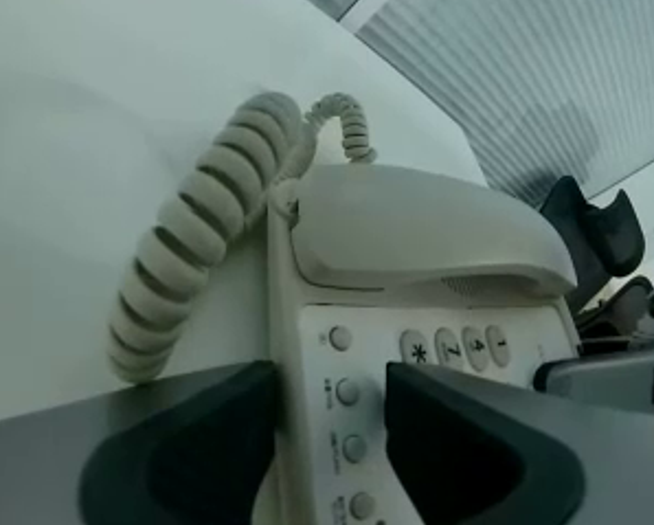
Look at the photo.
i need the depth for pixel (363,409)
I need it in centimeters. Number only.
10.8
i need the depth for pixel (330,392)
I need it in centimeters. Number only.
10.9
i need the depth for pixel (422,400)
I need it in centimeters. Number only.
8.1
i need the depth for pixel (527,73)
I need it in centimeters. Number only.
49.6
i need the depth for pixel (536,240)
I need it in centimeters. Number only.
14.0
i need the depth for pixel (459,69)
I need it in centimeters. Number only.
48.7
